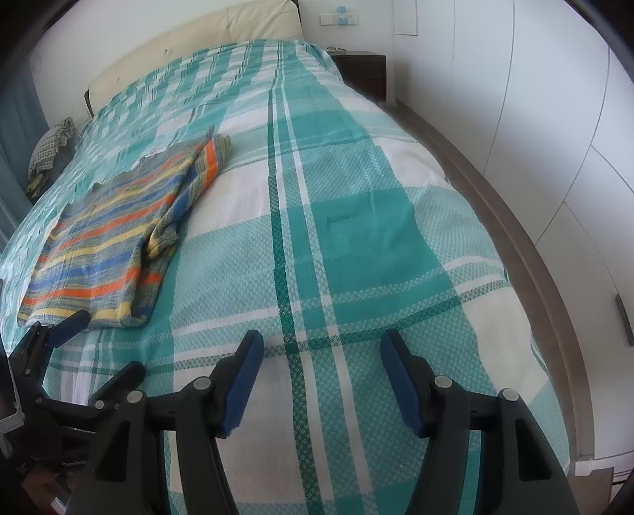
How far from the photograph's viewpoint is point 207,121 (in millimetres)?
319

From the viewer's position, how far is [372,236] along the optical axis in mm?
145

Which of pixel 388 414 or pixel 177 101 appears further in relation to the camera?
pixel 177 101

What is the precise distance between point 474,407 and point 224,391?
0.284 ft

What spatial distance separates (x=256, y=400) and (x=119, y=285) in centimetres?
15.0

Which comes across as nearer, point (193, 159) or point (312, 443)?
point (312, 443)

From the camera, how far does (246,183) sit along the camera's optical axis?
0.191m

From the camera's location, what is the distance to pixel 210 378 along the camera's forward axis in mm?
76

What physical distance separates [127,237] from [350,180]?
211 millimetres

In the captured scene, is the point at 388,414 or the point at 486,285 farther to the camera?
the point at 486,285

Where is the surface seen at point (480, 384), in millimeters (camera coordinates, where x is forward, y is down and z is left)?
(95, 58, -82)

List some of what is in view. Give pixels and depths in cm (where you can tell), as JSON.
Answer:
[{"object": "folded striped sweater", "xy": [115, 234], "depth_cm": 18.8}, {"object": "headboard", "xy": [189, 48]}, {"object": "bedspread", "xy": [357, 222], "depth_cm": 15.3}]

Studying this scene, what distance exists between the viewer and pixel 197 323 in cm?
12.8

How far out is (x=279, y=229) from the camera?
157mm

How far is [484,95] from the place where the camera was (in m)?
0.610

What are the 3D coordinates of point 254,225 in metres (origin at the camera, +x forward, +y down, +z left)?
(0.162, -0.032, 0.045)

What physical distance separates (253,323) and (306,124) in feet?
0.726

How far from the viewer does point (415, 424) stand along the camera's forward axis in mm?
62
